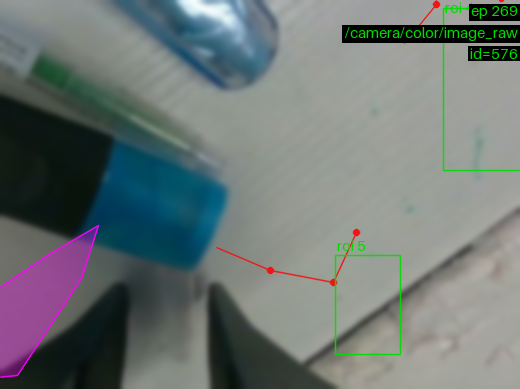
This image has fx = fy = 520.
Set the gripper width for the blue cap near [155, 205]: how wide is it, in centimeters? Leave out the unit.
3.1

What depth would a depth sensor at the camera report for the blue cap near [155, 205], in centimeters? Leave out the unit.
12.5

